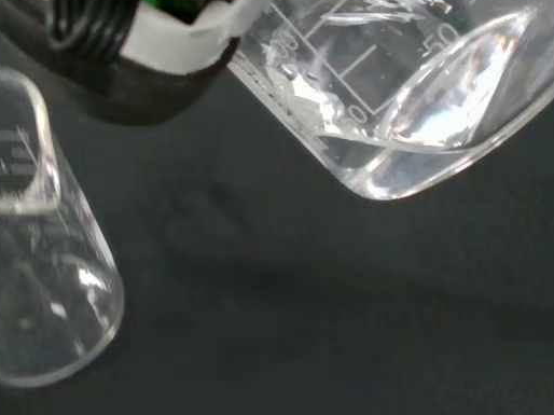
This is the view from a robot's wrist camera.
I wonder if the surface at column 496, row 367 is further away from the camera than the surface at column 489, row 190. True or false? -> false
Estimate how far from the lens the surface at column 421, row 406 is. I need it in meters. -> 0.229 m
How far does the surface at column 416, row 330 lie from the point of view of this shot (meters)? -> 0.248 m
